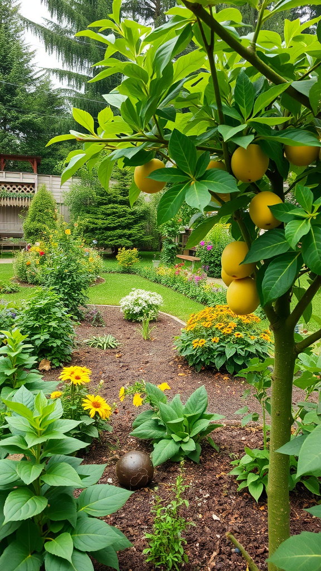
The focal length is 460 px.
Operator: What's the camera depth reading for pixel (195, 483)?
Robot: Around 2.06 metres
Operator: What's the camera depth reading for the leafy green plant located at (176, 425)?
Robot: Around 2.24 metres
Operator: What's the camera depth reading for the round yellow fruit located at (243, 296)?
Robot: Around 1.11 metres
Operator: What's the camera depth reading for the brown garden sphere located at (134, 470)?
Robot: Around 2.05 metres
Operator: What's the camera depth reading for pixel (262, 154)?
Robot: Around 1.04 metres
